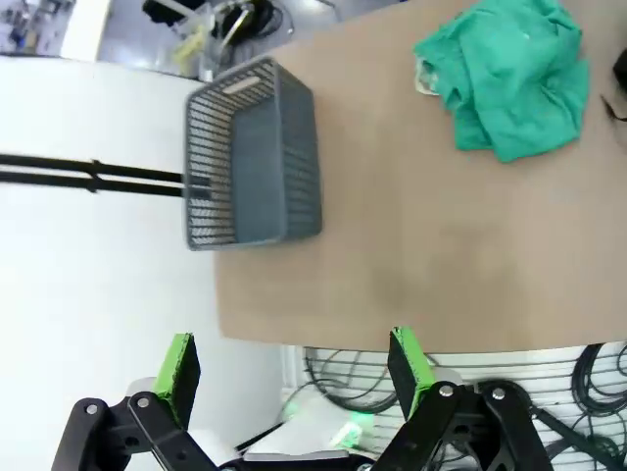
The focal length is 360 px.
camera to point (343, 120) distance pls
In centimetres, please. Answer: about 58.9 centimetres
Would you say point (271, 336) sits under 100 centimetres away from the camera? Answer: yes
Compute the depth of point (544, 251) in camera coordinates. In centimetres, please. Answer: about 42.8 centimetres
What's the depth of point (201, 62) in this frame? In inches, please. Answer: about 77.5 inches
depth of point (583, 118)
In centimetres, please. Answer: about 38.6 centimetres
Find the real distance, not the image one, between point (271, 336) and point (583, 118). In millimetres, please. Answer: about 659 millimetres
